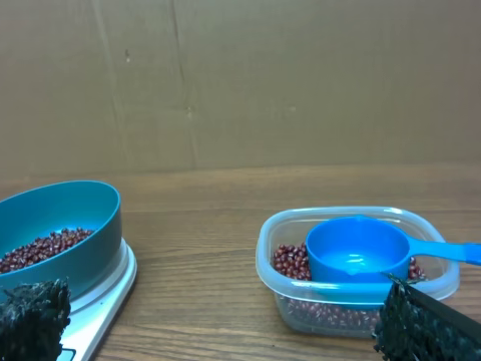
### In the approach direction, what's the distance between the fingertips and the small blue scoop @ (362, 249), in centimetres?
19.2 centimetres along the approach axis.

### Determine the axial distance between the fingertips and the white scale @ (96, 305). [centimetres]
16.2 centimetres ahead.

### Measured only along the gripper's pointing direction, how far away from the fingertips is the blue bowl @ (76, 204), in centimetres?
Roughly 27.1 centimetres.

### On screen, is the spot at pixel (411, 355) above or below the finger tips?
In the picture, the spot at pixel (411, 355) is below the finger tips.

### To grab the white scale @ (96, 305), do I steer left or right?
Looks like left.

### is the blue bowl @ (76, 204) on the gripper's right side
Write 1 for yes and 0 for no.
0

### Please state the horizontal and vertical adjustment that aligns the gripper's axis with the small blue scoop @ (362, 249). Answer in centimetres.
Move 13.1 centimetres right and 12.5 centimetres down.

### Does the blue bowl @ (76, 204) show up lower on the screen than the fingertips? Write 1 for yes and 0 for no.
0.

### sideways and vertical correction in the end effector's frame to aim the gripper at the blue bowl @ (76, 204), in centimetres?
You'd move 18.6 centimetres left and 11.9 centimetres down.

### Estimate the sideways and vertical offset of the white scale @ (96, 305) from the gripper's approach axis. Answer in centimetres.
It's 13.0 centimetres left and 17.1 centimetres down.

